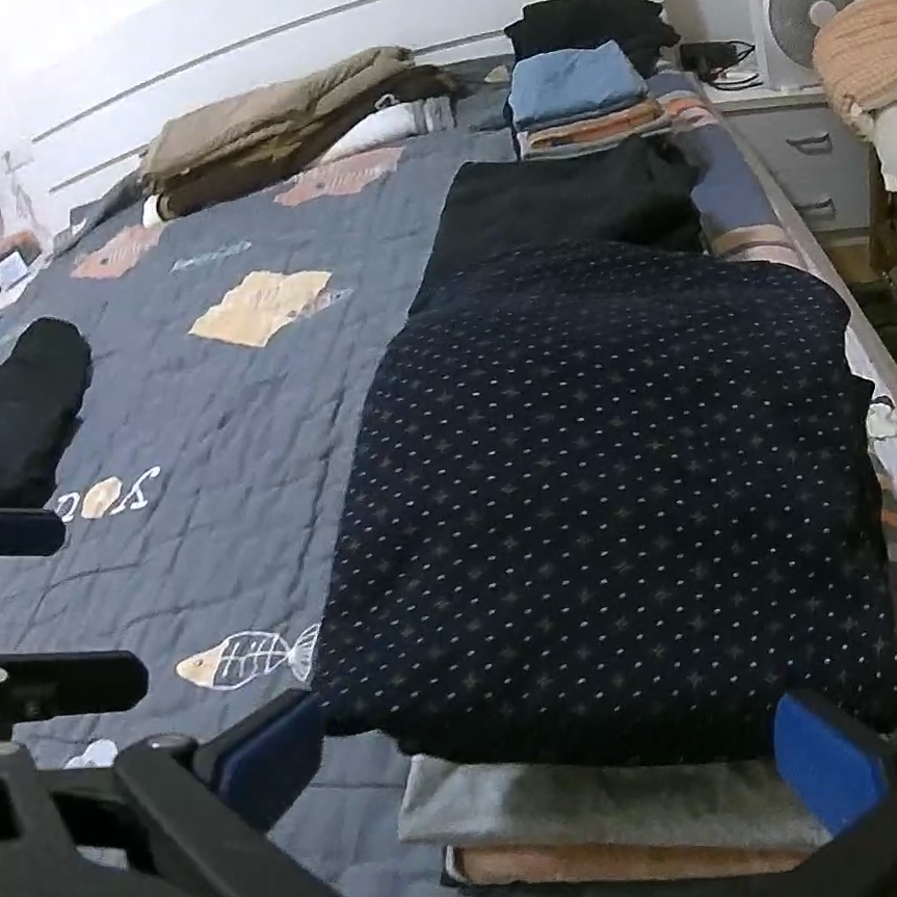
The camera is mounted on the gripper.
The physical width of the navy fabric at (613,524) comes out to 8.6 inches.
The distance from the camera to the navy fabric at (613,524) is 11.3 inches.
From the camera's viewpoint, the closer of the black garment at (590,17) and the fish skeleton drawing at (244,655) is the fish skeleton drawing.
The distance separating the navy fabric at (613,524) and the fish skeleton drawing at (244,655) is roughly 14.6 inches.
